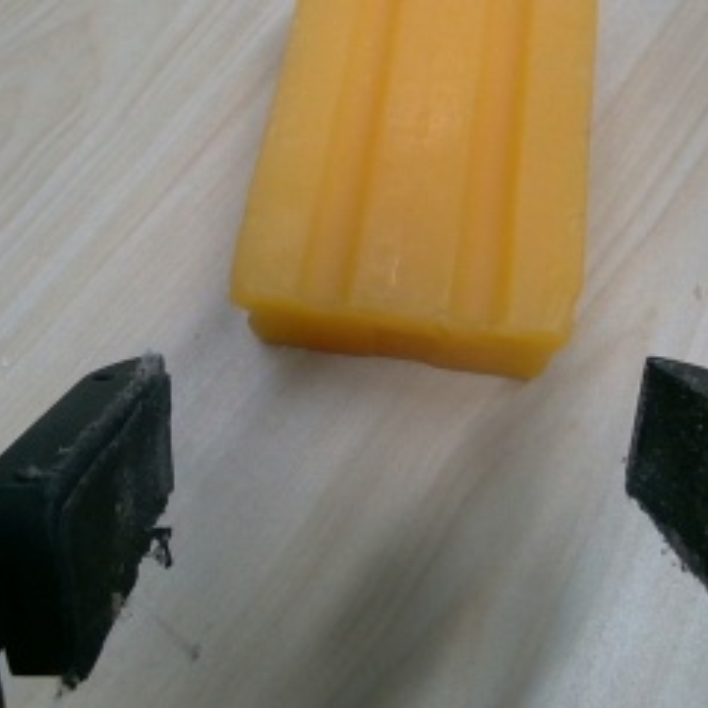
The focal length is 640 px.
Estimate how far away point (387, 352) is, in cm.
14.6
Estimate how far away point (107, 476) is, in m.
0.074
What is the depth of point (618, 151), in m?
0.169
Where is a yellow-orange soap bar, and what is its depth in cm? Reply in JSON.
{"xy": [411, 240], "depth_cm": 12.9}
